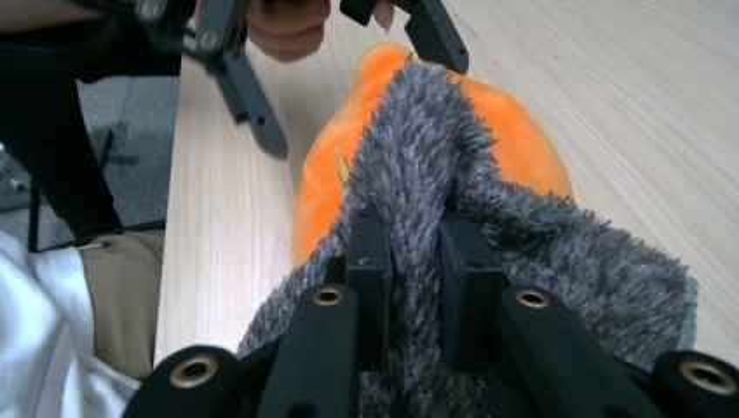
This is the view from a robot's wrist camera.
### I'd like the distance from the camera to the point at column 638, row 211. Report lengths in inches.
9.4 inches.

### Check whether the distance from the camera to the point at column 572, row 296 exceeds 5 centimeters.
yep

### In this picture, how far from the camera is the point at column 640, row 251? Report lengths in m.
0.099 meters from the camera.

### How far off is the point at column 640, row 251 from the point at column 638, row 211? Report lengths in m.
Approximately 0.174 meters.

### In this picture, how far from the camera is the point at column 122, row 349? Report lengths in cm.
Close to 28.1 centimeters.

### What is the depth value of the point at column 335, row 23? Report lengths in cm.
About 40.5 centimeters.

